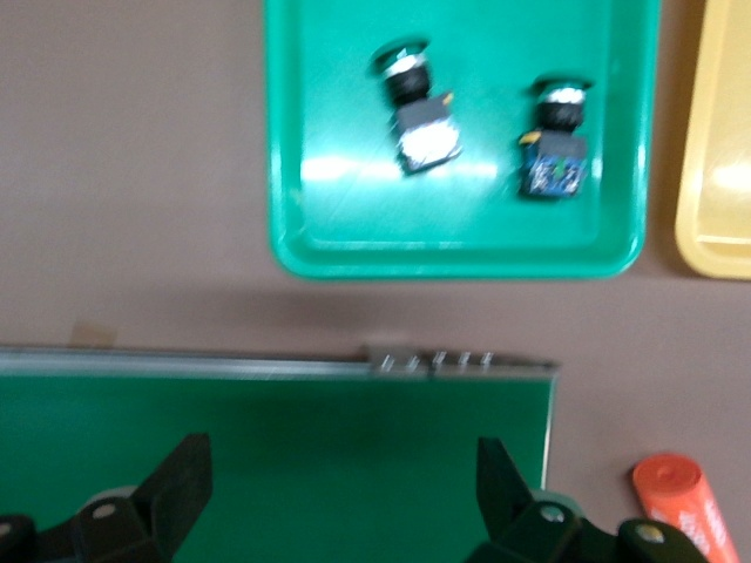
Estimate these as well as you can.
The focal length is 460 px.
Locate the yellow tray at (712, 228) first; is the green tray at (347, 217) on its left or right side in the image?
Left.
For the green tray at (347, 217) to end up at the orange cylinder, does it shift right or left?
Right.
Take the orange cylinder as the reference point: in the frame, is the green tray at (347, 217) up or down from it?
Up.
